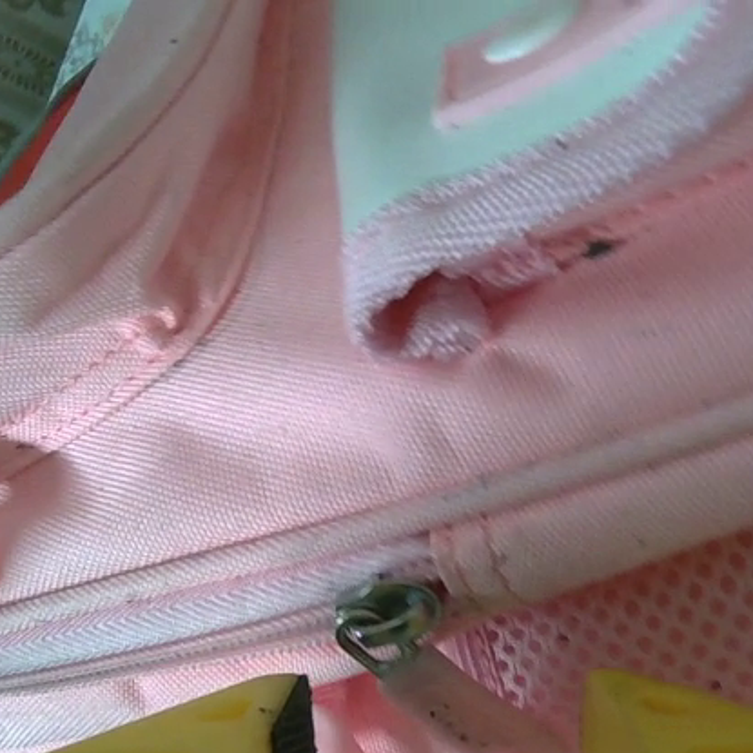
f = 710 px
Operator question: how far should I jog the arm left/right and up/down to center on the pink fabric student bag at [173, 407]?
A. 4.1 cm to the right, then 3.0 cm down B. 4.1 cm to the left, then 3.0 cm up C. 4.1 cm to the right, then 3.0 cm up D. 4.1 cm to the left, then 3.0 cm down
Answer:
B.
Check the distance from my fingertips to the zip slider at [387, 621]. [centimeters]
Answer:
1.3 cm
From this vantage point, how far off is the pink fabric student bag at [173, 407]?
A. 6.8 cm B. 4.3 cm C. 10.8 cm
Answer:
C.
